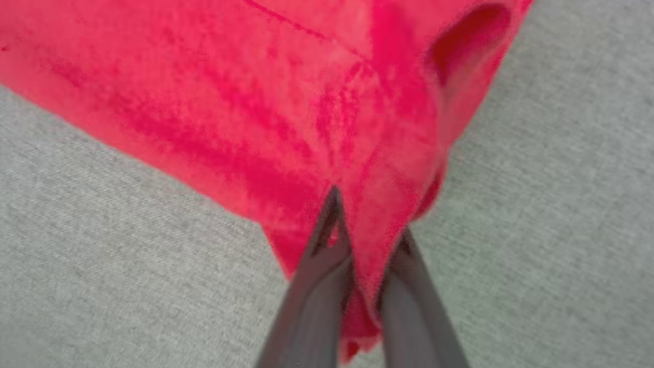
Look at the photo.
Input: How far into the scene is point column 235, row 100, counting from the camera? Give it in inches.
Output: 5.1 inches
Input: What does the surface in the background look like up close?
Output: It has a fine, woven-looking texture with small flecks.
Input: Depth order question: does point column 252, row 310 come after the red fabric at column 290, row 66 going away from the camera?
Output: Yep
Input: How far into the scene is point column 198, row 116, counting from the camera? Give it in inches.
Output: 5.2 inches
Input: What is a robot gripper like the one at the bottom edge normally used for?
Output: Grasping and moving objects.
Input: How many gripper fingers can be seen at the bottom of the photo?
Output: There are two gripper fingers.
